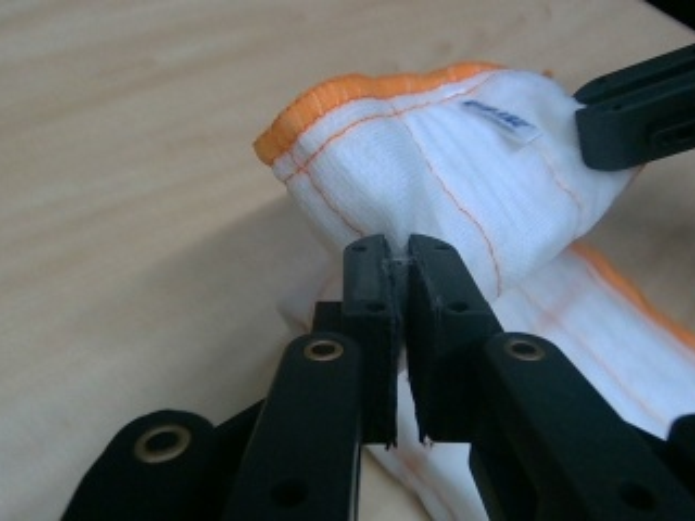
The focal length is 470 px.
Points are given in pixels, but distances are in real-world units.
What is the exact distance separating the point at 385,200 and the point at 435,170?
21 mm

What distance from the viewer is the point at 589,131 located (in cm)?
13.5

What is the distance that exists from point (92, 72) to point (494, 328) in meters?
0.232

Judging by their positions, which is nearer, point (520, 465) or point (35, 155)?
point (520, 465)

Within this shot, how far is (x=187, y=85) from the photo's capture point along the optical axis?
232mm

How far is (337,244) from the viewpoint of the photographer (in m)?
0.106

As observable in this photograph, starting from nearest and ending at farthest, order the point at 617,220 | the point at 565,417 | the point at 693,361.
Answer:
the point at 565,417 < the point at 693,361 < the point at 617,220

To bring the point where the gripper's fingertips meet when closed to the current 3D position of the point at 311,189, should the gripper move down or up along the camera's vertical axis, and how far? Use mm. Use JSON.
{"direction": "up", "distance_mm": 23}

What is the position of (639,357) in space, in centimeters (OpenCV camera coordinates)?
(11.7, 3.9, 18.7)

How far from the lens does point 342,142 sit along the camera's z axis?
9.8 cm

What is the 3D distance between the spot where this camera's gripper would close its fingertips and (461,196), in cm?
2.9

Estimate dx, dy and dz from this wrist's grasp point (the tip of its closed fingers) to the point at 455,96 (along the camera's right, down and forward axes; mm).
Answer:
(21, -56, 25)

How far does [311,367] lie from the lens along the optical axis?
6.8 centimetres

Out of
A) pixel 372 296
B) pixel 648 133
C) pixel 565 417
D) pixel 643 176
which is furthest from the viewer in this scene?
pixel 643 176

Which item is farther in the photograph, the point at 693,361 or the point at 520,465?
the point at 693,361

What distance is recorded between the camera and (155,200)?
190 millimetres

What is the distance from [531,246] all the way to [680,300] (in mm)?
135

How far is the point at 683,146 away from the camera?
139 millimetres

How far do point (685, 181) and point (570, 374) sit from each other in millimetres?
258

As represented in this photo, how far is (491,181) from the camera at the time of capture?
12.0cm

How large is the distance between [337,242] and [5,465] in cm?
11.4

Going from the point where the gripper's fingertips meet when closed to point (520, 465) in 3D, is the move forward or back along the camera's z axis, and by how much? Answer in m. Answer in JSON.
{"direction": "back", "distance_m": 0.051}

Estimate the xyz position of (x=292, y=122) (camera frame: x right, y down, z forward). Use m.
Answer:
(-0.012, -0.029, 0.098)

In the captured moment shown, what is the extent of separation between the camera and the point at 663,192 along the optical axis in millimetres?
251

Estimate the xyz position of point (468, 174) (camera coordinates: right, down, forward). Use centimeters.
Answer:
(3.0, -2.2, 11.8)

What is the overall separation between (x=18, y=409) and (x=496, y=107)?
16.7 centimetres
